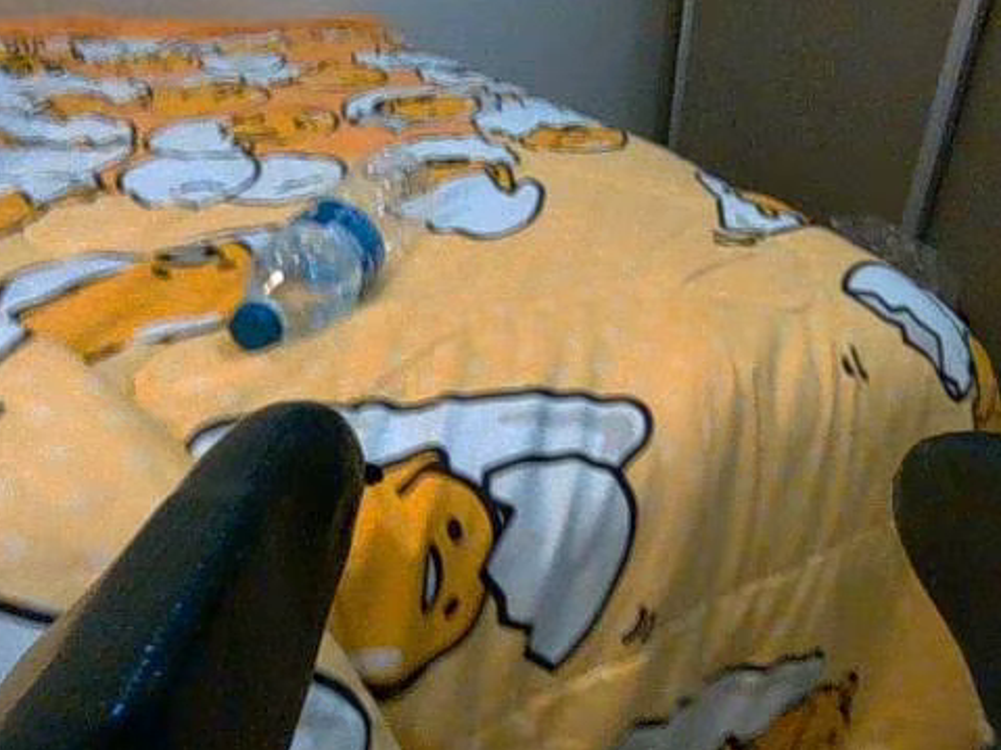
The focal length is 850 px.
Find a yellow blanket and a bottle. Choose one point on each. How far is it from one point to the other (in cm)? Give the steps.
Yellow blanket: pixel (632, 613), depth ≈ 46.4 cm
Bottle: pixel (324, 260), depth ≈ 50.9 cm
Gap in the image plane ≈ 26.8 cm
Depth gap = 50.9 - 46.4 = 4.5 cm
Straight-line distance = √(gap in the image plane² + depth gap²) = √(26.8² + 4.5²) = 27.2 cm
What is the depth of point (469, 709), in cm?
42.8
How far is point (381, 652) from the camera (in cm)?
39.7
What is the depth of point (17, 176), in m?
0.70
